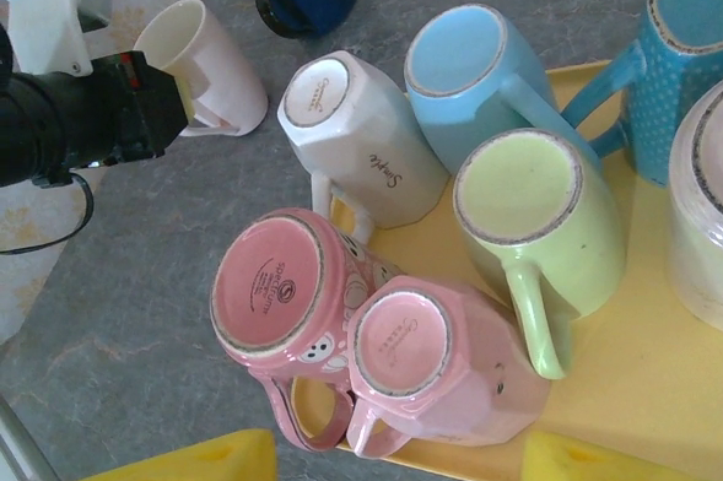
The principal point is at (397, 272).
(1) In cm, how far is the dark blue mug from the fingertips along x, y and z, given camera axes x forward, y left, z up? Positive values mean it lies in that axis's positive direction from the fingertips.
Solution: (33.4, 8.9, 27.1)
